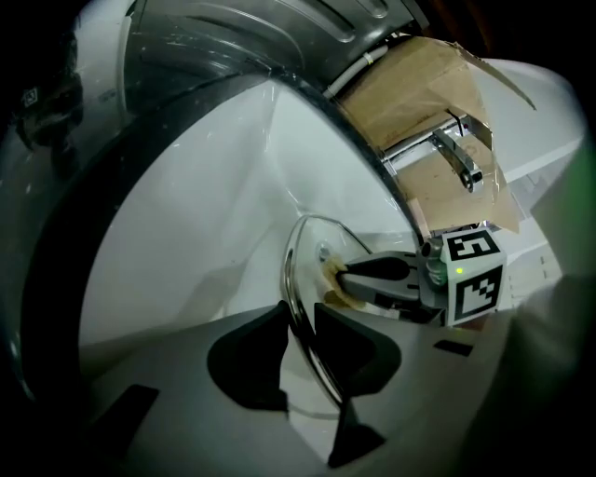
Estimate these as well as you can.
Operator: Where along the depth axis is the point at <341, 211>, counting from the camera?
Robot: 0.266 metres
Operator: From where this photo was taken, how far away is the point at <395, 206>?
Robot: 0.244 metres
Operator: Depth to the point at <282, 132>, please.
Robot: 0.151 metres
